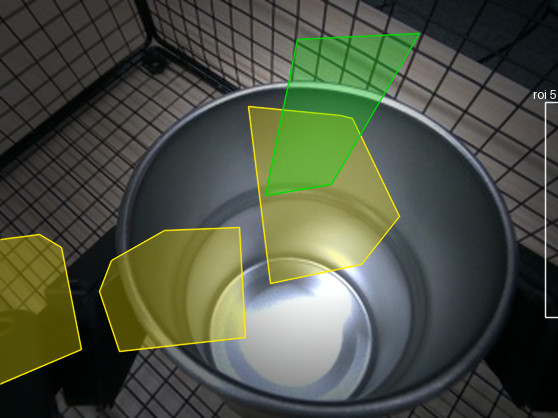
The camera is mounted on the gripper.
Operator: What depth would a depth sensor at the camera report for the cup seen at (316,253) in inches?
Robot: 5in
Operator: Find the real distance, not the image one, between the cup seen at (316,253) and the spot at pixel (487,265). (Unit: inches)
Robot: 2in
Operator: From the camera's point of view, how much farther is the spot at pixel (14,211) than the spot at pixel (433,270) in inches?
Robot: 4in
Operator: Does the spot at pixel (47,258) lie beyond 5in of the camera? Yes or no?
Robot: yes
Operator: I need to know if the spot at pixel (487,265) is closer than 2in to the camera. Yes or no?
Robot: no
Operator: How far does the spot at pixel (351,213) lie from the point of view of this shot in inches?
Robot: 4in
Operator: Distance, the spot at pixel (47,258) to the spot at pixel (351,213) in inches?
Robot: 6in
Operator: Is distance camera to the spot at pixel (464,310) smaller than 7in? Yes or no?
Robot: yes
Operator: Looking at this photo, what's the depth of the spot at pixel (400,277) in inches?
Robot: 4in
